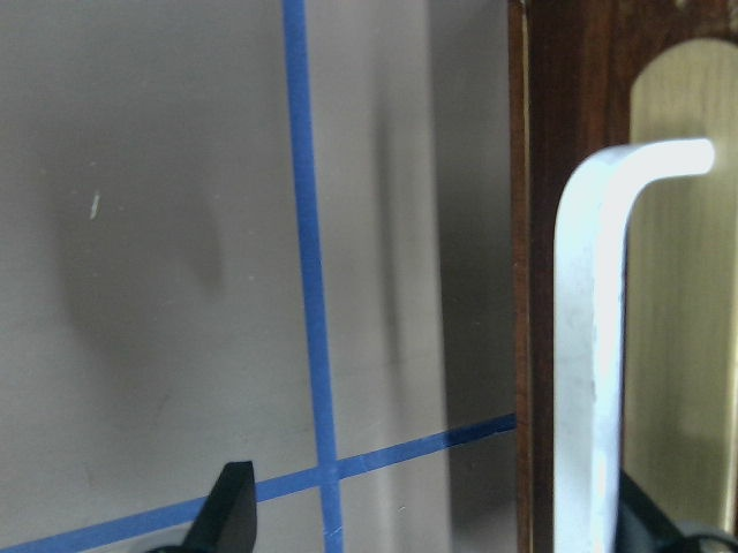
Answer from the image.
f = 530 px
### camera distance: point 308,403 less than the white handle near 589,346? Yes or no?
No

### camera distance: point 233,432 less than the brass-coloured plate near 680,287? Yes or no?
No

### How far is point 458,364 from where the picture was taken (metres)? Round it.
0.29 m

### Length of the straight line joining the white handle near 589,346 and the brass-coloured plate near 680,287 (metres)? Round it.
0.04 m

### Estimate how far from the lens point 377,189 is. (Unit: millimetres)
253 mm

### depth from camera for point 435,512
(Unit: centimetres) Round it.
29 cm

